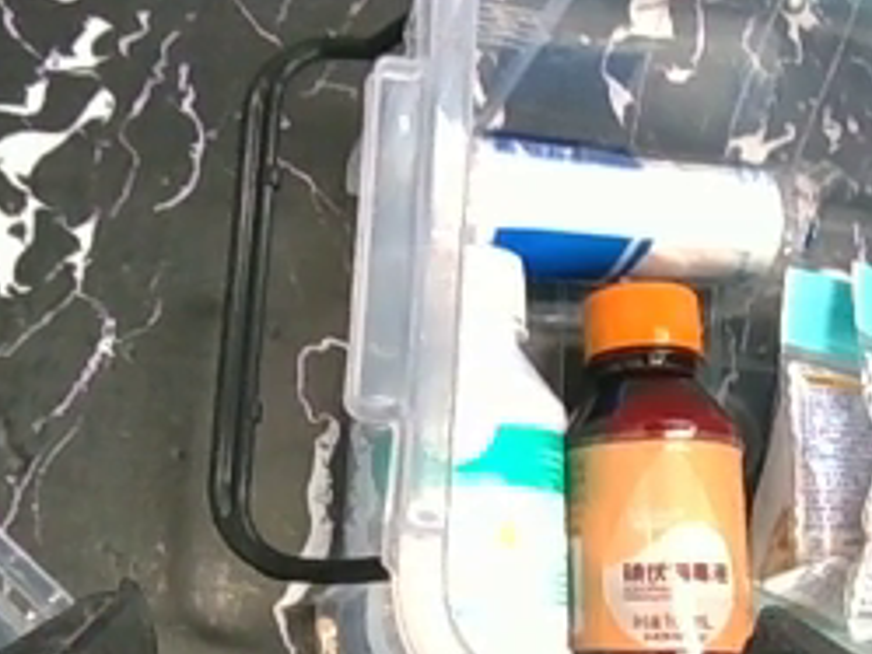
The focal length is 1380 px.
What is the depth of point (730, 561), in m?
0.311
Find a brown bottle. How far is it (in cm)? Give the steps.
Pixel: (649, 505)
Edges: (569, 487), (744, 487)
Apparent size = 744 - 569 = 175 px
Actual size: about 4.0 cm
Depth = focal length * actual size / apparent size = 1380 * 4.0 / 175 = 31.5 cm
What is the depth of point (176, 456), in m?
0.331
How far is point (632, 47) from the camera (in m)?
0.305
